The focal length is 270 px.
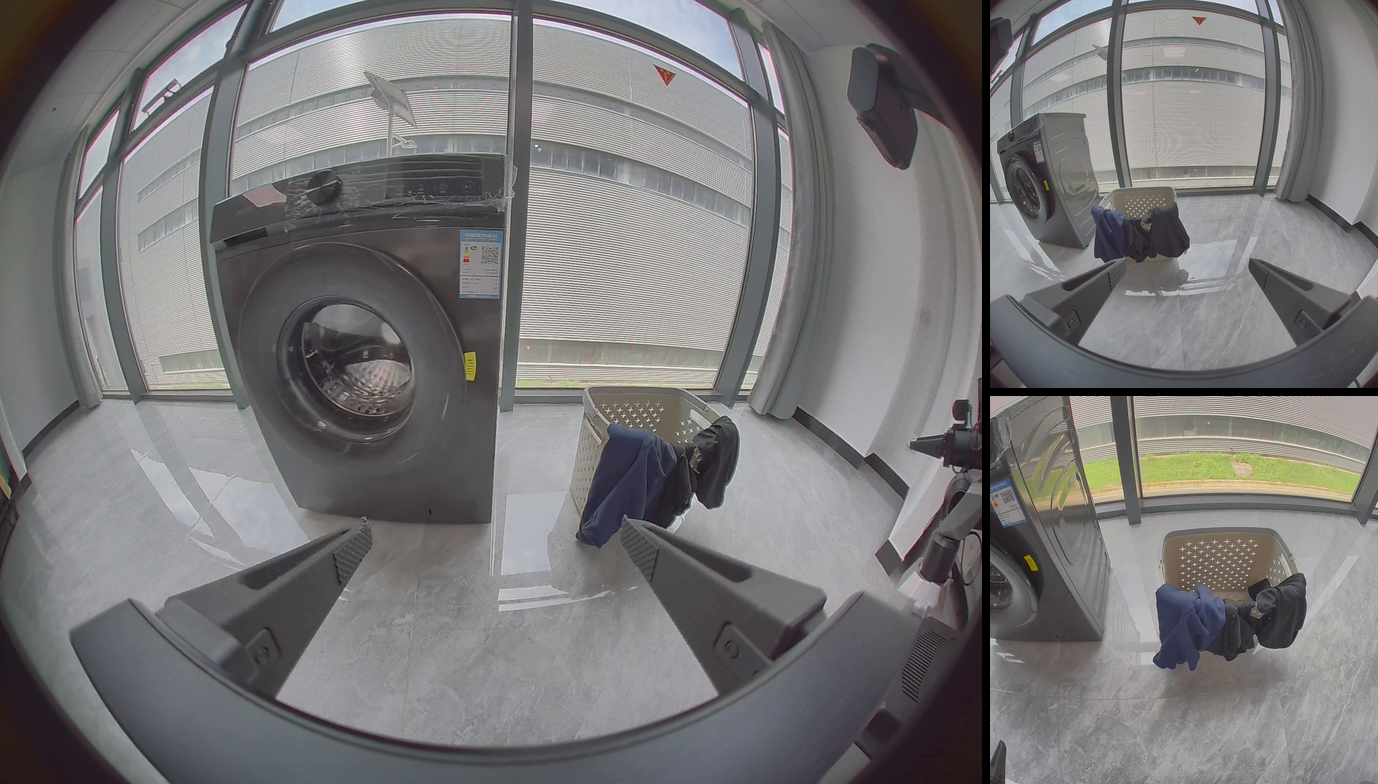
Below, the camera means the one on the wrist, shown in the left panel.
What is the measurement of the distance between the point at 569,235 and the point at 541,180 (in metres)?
0.266

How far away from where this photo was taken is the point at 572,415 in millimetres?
1261

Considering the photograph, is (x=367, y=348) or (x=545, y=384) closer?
(x=367, y=348)

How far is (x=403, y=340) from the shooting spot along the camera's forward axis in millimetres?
435

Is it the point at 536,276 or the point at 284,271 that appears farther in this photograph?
the point at 536,276

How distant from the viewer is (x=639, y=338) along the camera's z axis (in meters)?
1.312

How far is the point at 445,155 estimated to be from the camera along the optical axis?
318 mm

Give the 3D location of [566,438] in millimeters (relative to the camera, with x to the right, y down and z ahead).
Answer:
(323, 197, 1090)

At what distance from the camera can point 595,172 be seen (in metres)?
0.926

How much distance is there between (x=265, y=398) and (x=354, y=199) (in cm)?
44.2

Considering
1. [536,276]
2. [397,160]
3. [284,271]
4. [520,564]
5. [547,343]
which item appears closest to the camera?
[397,160]

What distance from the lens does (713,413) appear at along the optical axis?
0.613 metres

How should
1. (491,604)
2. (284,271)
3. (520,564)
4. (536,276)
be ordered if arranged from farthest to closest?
(536,276), (520,564), (491,604), (284,271)

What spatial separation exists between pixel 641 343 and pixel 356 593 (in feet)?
5.225

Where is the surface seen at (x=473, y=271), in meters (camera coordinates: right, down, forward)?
(-0.025, -0.191, 0.400)

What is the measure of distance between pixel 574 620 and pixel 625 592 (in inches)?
5.97

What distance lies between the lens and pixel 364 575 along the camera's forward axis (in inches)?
21.09

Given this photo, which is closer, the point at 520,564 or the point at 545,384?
the point at 520,564

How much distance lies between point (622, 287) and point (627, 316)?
16.3 cm

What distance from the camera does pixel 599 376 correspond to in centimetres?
139.9

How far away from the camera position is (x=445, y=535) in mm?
662

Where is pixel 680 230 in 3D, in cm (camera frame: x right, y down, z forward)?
(97.4, -82.1, 104.8)

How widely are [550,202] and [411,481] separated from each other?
1.202 metres
